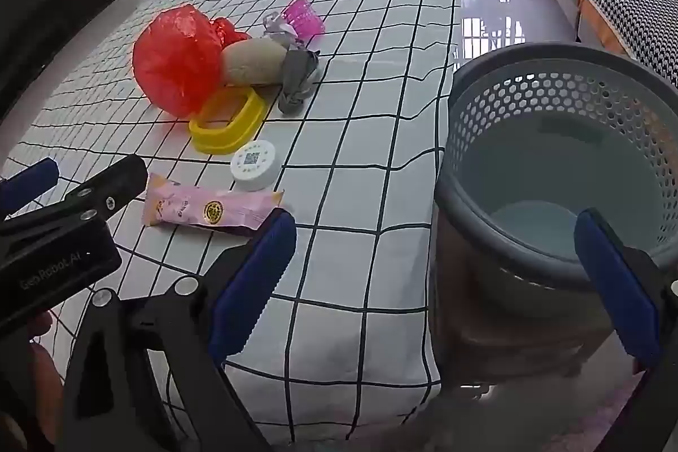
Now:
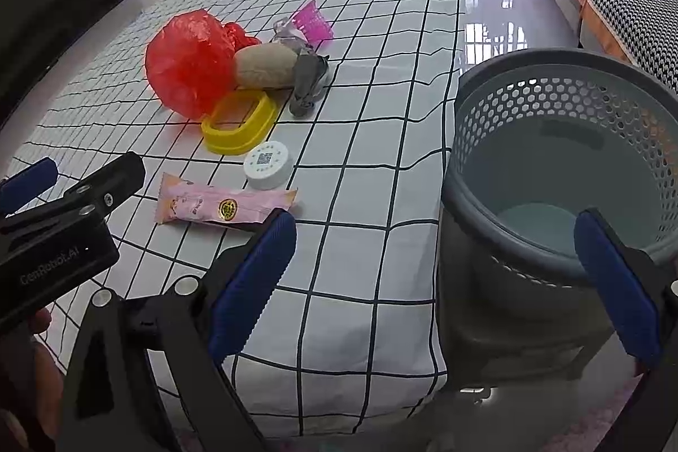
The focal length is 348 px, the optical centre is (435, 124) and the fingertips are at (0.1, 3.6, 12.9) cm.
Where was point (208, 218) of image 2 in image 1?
[193, 220]
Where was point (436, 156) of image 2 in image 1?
[428, 156]
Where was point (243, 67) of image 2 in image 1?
[231, 63]
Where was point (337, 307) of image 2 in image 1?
[326, 315]
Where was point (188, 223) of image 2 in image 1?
[175, 225]
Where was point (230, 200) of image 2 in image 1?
[215, 202]
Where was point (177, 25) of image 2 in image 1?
[163, 21]
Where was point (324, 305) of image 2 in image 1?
[313, 313]
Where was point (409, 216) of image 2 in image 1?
[400, 220]
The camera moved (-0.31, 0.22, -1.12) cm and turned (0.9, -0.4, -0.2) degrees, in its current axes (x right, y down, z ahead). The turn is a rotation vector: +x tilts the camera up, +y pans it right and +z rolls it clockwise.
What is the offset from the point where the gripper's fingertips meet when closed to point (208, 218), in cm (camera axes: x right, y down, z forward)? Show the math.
Match in image 1: (193, 220)
Lens distortion: too large to triangulate
Estimated depth ≈ 18.7 cm
Right of the camera ≈ -14.9 cm
Down from the camera ≈ 6.1 cm
Offset = (right, down, depth) - fingertips = (-14.9, 6.1, 18.7) - (0.1, 3.6, 12.9) = (-15.0, 2.5, 5.8) cm
Between the fingers? no
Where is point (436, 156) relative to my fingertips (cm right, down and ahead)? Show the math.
Match in image 1: (428, 156)
Lens distortion: small
Without the rotation = (428, 156) rotated by (-0.9, 0.4, 0.2) degrees = (430, 161)
Shift in x = 430 - 436 = -6 px, too small to triangulate
Estimated depth ≈ 21.8 cm
Right of the camera = (x - centre x) × depth / focal length = (436 - 435) × 21.8 / 348 = 0.1 cm
Down from the camera = (y - centre y) × depth / focal length = (156 - 124) × 21.8 / 348 = 2.0 cm
Offset = (right, down, depth) - fingertips = (0.1, 2.0, 21.8) - (0.1, 3.6, 12.9) = (0.0, -1.6, 8.9) cm
Between the fingers? no
